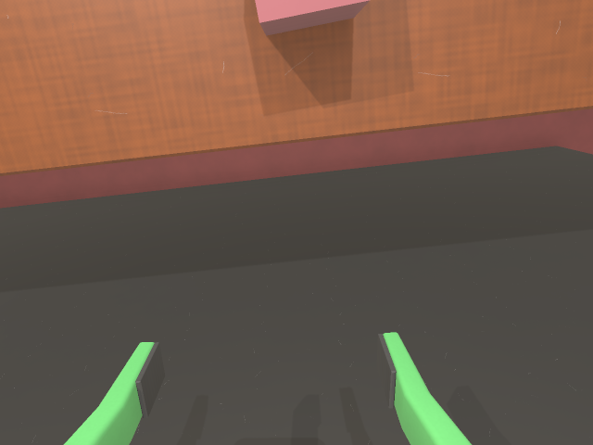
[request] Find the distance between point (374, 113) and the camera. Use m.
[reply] I'd say 0.238m.
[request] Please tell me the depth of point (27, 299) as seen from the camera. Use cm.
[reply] Somewhere near 44.5cm.
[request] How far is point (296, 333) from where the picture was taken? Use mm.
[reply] I'd estimate 329mm.
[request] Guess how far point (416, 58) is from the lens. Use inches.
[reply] Approximately 9.0in.
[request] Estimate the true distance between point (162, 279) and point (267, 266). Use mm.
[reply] Close to 119mm.
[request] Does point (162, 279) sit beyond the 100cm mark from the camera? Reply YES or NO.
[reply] NO
